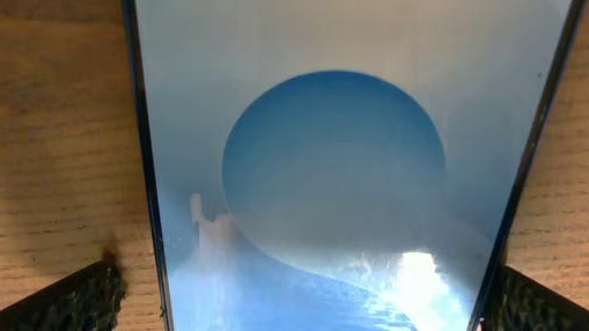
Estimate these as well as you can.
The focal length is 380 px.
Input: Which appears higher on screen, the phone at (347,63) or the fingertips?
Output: The phone at (347,63).
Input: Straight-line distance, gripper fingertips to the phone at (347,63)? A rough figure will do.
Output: Around 2 inches.
